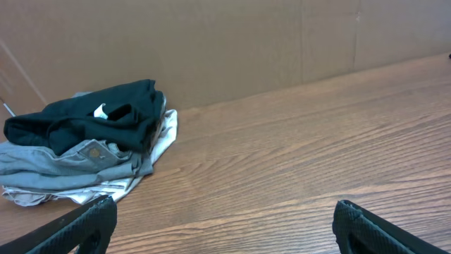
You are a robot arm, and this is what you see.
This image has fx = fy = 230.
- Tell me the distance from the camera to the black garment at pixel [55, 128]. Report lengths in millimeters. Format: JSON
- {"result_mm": 380}
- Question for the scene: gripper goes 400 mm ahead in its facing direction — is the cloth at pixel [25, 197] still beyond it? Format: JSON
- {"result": false}
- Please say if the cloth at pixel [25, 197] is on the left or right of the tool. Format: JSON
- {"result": "left"}
